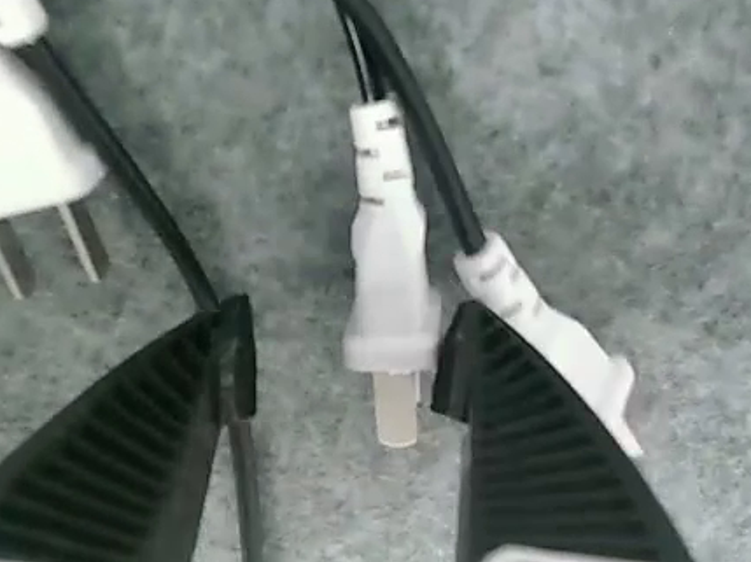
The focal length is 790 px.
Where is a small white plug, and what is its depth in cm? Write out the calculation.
Pixel: (393, 337)
Edges: (388, 445), (398, 109)
Apparent size = √((398 - 388)² + (445 - 109)²) = 336 px
Real size ≈ 5.7 cm
Distance = focal length × real size / apparent size = 790 × 5.7 / 336 = 13.4 cm
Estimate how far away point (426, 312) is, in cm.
12.8
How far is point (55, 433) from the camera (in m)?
0.09
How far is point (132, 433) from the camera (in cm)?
9.6
